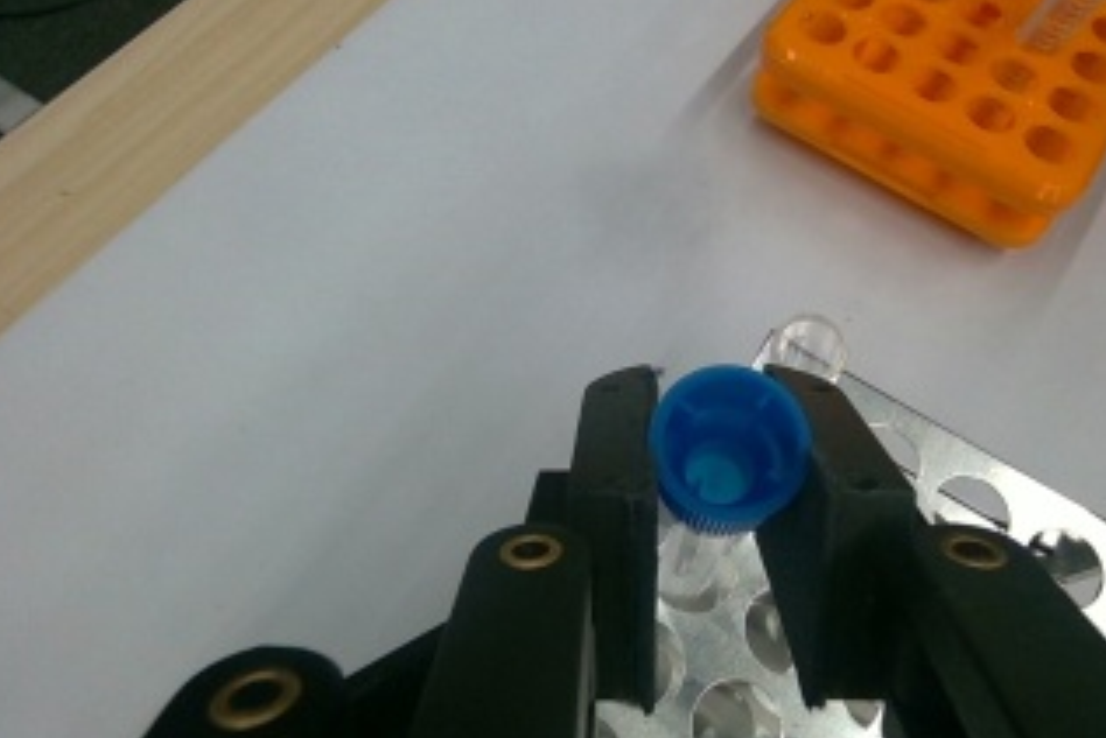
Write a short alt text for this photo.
Black gripper holding a blue-capped tube
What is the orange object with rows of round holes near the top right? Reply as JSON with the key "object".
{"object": "tube rack"}
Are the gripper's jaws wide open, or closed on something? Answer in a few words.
Closed on something
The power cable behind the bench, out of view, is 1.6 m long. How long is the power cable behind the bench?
The power cable behind the bench is 1.6 m long.
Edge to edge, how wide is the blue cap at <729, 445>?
0.7 inches
